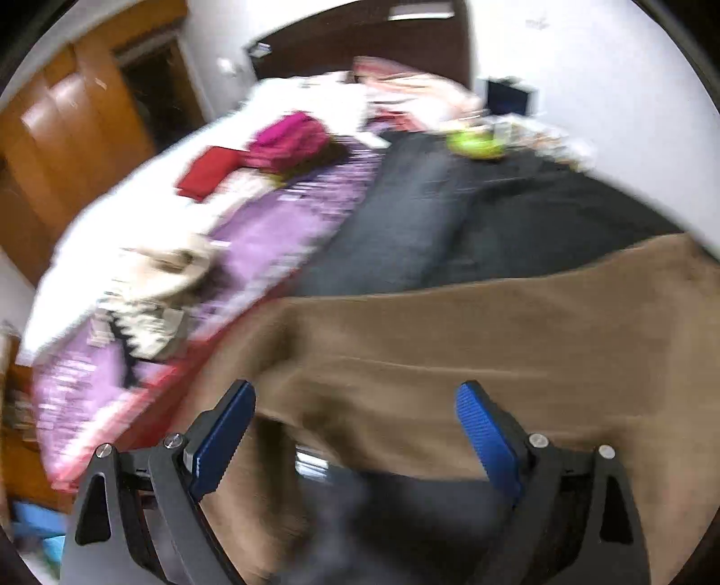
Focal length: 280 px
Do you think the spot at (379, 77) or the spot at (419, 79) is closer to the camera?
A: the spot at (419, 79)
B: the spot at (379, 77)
A

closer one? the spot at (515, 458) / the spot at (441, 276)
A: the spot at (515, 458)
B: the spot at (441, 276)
A

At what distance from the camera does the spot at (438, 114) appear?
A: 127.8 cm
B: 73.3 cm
B

